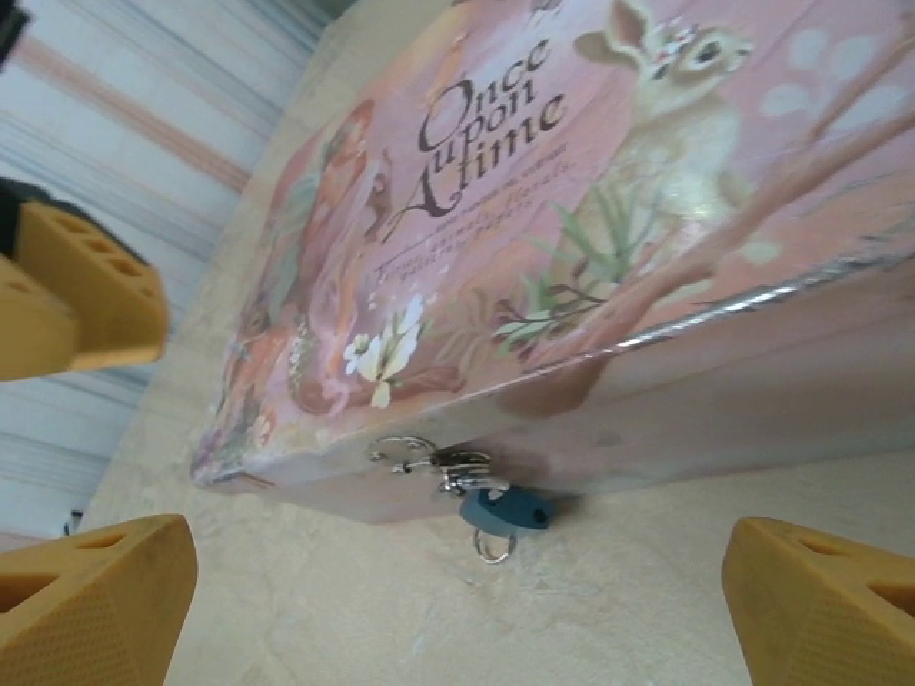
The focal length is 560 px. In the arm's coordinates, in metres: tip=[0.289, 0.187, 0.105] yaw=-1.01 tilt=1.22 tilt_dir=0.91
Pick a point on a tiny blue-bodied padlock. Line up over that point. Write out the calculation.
Tiny blue-bodied padlock: at (516, 510)
Going straight down, the gripper lands at: (700, 615)
Offset right in the image ≈ -0.043 m
Offset up in the image ≈ 0.033 m
Image right, in the arm's axes = (cos(yaw), sin(yaw)) = (cos(-1.01), sin(-1.01)) = (0.532, -0.847)
Image up, in the arm's axes = (-sin(yaw), cos(yaw)) = (0.847, 0.532)
Move = offset right × image right + offset up × image up = -0.043 × (0.532, -0.847) + 0.033 × (0.847, 0.532) = (0.005, 0.054) m
Goal = tip + move = (0.289, 0.187) + (0.005, 0.054) = (0.294, 0.241) m
Length of the move = √(0.005² + 0.054²) = 0.054 m
Lined up before the move (within 0.02 m)? 0.054 ≥ 0.02, so no
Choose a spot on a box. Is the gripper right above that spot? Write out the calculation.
Box: at (595, 249)
Going straight down, the gripper lands at: (700, 615)
Offset right in the image ≈ 0.030 m, after correcting for the viewing angle (in raw pixels, the point is left of the landing spot)
Offset up in the image ≈ 0.052 m
Image right, in the arm's axes = (cos(yaw), sin(yaw)) = (cos(-1.01), sin(-1.01)) = (0.532, -0.847)
Image up, in the arm's axes = (-sin(yaw), cos(yaw)) = (0.847, 0.532)
Move = offset right × image right + offset up × image up = 0.030 × (0.532, -0.847) + 0.052 × (0.847, 0.532) = (0.060, 0.002) m
Goal = tip + move = (0.289, 0.187) + (0.060, 0.002) = (0.349, 0.189) m
Length of the move = √(0.060² + 0.002²) = 0.060 m
Lined up (within 0.02 m)? 0.060 ≥ 0.02, so no
